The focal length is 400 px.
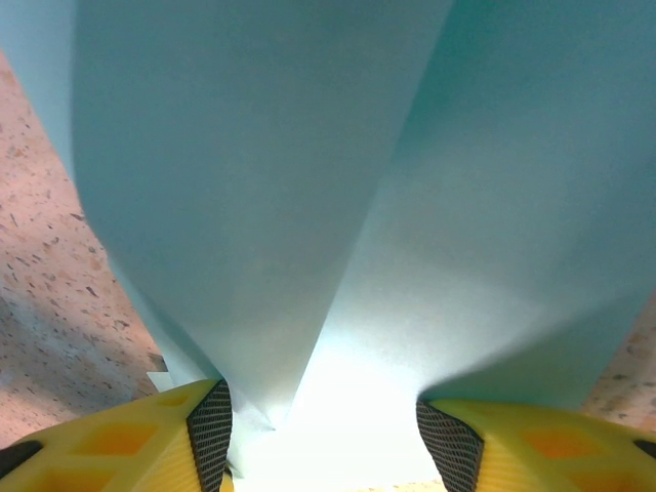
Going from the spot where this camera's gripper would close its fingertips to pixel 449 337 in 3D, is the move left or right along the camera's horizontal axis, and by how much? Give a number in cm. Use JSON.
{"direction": "right", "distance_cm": 1.9}

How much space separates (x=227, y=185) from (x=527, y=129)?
0.137 ft

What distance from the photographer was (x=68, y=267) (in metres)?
0.090

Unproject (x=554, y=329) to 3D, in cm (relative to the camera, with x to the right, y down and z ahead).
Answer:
(3.4, 1.2, 6.1)

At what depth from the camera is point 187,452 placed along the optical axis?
0.224 feet

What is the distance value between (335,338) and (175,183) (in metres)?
0.040

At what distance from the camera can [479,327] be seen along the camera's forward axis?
0.213ft

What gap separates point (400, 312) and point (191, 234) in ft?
0.128

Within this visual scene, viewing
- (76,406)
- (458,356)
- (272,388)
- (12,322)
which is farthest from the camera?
(76,406)

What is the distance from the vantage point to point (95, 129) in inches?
2.46

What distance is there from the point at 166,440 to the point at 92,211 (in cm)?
4.4

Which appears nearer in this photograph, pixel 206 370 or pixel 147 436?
pixel 147 436

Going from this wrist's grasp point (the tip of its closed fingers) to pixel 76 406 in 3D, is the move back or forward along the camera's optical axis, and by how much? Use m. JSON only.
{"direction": "forward", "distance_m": 0.056}

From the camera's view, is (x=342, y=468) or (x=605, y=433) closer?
(x=605, y=433)

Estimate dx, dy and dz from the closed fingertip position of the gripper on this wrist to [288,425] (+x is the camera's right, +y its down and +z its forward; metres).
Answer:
(-0.012, 0.012, 0.014)

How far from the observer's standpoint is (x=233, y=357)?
0.306 feet

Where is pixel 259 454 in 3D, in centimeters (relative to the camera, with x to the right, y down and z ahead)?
(-2.2, 6.4, 12.6)

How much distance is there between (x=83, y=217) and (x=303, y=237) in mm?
46

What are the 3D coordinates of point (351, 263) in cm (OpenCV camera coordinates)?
(0.3, 0.2, 6.4)

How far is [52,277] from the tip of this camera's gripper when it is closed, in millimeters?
73

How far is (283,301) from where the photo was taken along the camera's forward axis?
75 mm

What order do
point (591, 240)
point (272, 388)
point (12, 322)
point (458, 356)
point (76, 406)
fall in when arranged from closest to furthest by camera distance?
point (591, 240)
point (458, 356)
point (272, 388)
point (12, 322)
point (76, 406)

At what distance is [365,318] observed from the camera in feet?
0.235

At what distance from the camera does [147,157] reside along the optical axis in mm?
63

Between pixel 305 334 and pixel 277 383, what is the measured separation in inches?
0.90

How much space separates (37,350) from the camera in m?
0.127

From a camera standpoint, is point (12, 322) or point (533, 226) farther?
point (12, 322)
